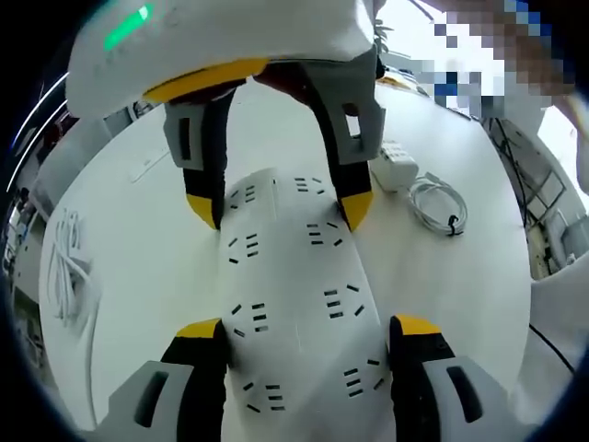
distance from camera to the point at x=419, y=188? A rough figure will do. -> I'd estimate 18 cm.
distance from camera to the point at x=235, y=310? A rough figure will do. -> I'd estimate 10 cm.
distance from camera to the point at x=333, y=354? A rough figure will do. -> I'd estimate 8 cm.
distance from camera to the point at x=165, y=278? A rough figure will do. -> I'd estimate 13 cm.
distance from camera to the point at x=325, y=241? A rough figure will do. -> I'd estimate 12 cm.
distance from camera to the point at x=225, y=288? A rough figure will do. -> I'd estimate 11 cm.
